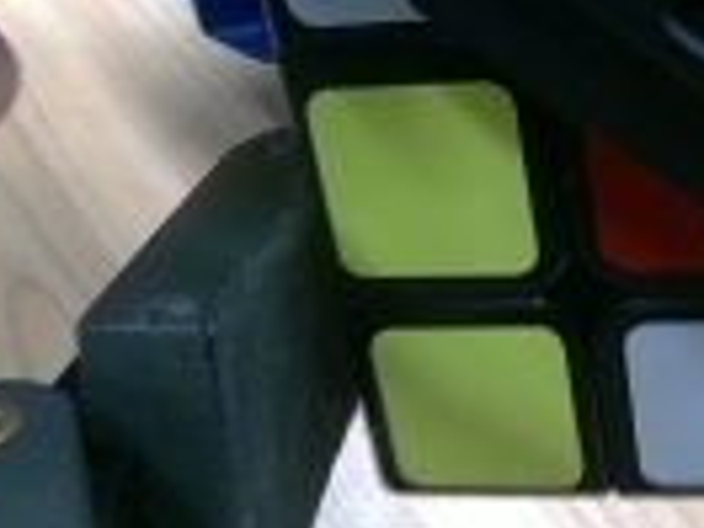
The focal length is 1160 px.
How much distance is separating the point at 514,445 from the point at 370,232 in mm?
25

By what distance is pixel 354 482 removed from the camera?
20.0 cm

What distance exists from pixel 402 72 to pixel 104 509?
3.9cm

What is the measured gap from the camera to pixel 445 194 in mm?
100

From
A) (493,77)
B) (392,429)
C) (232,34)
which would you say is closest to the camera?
(493,77)

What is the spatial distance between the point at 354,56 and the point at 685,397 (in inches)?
1.64

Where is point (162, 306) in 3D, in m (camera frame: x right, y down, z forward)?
(-0.013, 0.003, 0.090)

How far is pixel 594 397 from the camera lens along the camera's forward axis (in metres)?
0.105

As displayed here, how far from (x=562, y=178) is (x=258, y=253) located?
0.082 feet

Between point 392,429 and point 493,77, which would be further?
point 392,429

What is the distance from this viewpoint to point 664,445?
0.343ft

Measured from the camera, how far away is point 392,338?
109 millimetres

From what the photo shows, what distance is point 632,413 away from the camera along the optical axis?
0.341 ft

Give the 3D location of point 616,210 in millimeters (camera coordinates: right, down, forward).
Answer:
(22, -4, 94)

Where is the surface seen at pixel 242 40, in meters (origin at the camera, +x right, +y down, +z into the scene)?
(-0.022, -0.047, 0.247)

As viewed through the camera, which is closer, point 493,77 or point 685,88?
point 685,88

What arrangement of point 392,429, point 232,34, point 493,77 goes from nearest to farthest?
point 493,77 < point 392,429 < point 232,34

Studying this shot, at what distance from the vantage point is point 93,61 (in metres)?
0.276

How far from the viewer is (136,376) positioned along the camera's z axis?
0.295 feet

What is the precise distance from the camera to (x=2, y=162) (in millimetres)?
250
